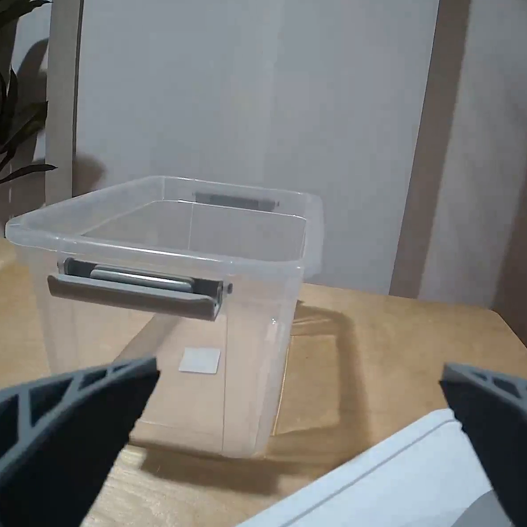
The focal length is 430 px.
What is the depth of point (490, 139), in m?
1.604
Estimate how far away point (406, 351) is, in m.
0.505
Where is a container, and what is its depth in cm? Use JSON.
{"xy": [181, 271], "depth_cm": 23.9}
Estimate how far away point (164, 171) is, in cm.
168.6
